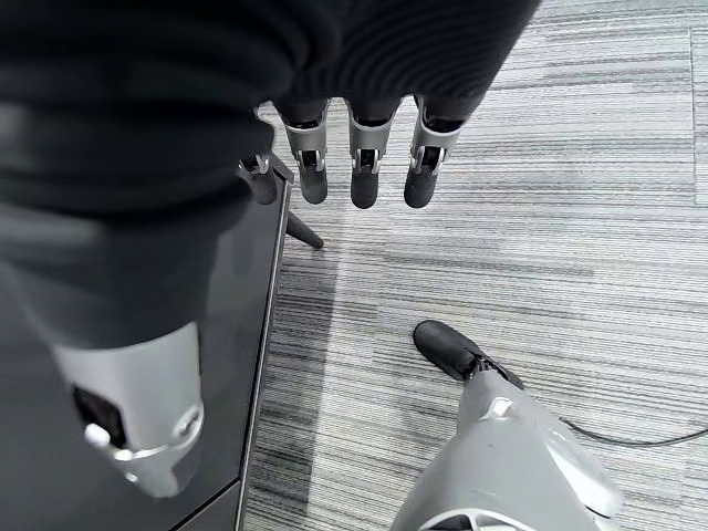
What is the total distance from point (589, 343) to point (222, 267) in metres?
0.52

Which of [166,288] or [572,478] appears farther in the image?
[572,478]

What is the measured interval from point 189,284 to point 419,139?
0.11m

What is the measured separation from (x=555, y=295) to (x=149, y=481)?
1.891 ft

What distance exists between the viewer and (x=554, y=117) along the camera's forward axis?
555 millimetres

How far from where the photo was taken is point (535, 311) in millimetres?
531

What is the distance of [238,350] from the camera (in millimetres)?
378

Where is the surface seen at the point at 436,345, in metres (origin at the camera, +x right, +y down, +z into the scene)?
(0.156, 0.099, 0.545)

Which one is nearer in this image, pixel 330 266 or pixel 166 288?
pixel 166 288

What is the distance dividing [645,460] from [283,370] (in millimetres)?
548

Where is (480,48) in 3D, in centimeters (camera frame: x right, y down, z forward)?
(3.2, -5.1, 7.7)

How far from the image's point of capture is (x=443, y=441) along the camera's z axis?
543mm

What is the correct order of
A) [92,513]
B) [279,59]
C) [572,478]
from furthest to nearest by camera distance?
1. [572,478]
2. [92,513]
3. [279,59]

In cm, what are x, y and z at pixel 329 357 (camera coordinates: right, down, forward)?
(-1.3, 13.3, 61.1)

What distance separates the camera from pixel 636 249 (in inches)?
19.90

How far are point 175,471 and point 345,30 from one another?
11.8cm

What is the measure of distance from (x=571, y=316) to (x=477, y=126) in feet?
1.11

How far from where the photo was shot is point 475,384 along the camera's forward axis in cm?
44.2

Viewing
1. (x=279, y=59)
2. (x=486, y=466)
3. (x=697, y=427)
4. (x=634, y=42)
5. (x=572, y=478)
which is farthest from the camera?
(x=634, y=42)

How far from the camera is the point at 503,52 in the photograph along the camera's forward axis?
0.270 feet

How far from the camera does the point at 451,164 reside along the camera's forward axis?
0.59 metres

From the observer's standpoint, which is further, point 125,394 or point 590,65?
point 590,65

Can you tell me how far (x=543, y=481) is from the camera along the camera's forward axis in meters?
0.18
